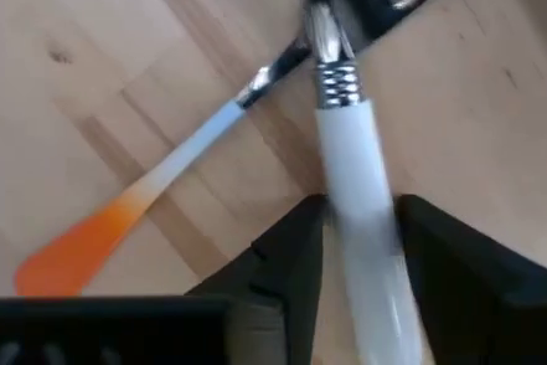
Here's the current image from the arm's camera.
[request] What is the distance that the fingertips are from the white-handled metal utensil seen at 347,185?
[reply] 0.5 in
